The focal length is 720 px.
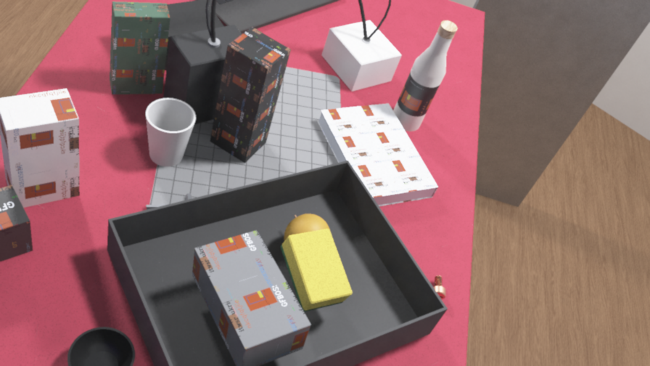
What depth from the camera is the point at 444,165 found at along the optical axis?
135.0 cm

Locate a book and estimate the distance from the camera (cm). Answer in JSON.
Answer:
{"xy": [378, 152], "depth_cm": 128.3}

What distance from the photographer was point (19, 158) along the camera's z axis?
985mm

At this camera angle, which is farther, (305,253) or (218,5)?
(218,5)

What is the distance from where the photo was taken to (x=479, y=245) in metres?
2.51

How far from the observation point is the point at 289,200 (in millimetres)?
1187

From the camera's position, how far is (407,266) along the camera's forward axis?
109.9 centimetres

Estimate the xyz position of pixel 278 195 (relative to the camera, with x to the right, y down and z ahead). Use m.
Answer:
(-0.075, 0.021, 1.159)

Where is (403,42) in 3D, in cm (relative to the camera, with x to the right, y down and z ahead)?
(17.3, -30.9, 157.6)

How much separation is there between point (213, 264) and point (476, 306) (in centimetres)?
154.1

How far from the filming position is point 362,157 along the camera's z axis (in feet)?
4.15

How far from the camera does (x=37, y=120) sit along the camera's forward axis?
958mm

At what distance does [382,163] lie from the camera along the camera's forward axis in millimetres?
1269

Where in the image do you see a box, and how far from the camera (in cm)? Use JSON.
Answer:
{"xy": [138, 47], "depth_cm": 119.4}

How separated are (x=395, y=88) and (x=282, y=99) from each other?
25.0cm

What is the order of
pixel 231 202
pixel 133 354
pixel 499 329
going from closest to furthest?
pixel 133 354, pixel 231 202, pixel 499 329

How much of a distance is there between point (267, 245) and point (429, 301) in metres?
0.27

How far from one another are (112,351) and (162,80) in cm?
51.3

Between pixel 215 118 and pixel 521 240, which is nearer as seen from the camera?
pixel 215 118
